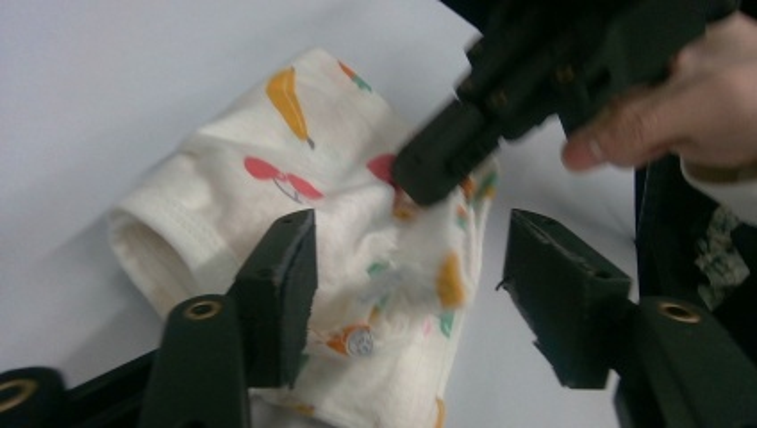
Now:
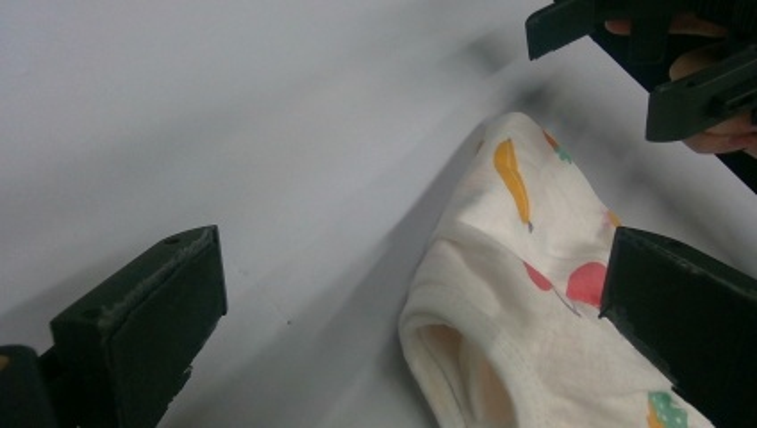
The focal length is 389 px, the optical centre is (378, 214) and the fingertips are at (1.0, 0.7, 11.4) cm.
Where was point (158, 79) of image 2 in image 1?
out of view
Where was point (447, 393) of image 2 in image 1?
[172, 284]
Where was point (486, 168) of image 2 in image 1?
[256, 90]
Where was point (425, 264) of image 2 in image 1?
[152, 176]
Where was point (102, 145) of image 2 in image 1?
out of view
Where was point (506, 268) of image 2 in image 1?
[220, 162]
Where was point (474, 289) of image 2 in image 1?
[180, 186]
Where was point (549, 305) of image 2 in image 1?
[259, 191]
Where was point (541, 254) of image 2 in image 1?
[331, 168]
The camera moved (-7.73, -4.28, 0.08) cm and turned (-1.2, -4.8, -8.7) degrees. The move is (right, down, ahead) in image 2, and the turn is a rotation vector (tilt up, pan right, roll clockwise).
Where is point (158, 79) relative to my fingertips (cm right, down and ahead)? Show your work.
Match in image 1: out of view, so can't triangulate
Depth by eye ≈ 14.3 cm
Right of the camera = (x - centre x) · depth / focal length = (158 - 378) · 14.3 / 389 = -8.1 cm
Down from the camera = (y - centre y) · depth / focal length = (79 - 214) · 14.3 / 389 = -5.0 cm
From the fingertips = (right, down, depth) - fingertips = (-8.1, -5.0, 14.3) - (1.0, 0.7, 11.4) = (-9.1, -5.7, 2.9) cm
Between the fingers? no
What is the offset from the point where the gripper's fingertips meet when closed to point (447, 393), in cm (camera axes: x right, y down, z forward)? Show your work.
Match in image 1: (172, 284)
Lens distortion: small
With the camera's turn undone = (172, 284) rotated by (1.2, 4.8, 8.7) degrees = (205, 245)
Shift in x = 205 - 447 = -242 px
Pixels from centre = 205 - 378 = -173 px
Depth = (focal length · move right - pixels from centre · move ahead) / shift = (389 · (-7.73) - (-173) · 0.08) / (-242) = (-3006.97 - (-13.84)) / (-242) = -2993.13 / (-242) = 12.4 cm
Right of the camera = (x - centre x) · depth / focal length = (447 - 378) · 12.4 / 389 = 2.2 cm
Down from the camera = (y - centre y) · depth / focal length = (393 - 214) · 12.4 / 389 = 5.7 cm
From the fingertips = (right, down, depth) - fingertips = (2.2, 5.7, 12.4) - (1.0, 0.7, 11.4) = (1.2, 5.0, 1.0) cm
Between the fingers? no
